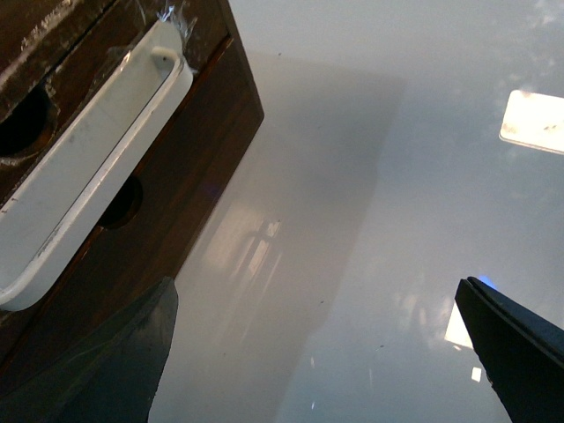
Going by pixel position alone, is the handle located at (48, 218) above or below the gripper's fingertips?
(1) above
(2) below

(1) above

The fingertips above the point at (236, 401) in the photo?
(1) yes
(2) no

(1) yes

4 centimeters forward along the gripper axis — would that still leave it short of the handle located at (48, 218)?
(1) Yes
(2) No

(1) Yes

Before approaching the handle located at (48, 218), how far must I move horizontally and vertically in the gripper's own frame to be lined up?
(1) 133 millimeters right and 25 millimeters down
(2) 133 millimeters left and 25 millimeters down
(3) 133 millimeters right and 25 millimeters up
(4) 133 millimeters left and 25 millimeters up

(2) 133 millimeters left and 25 millimeters down

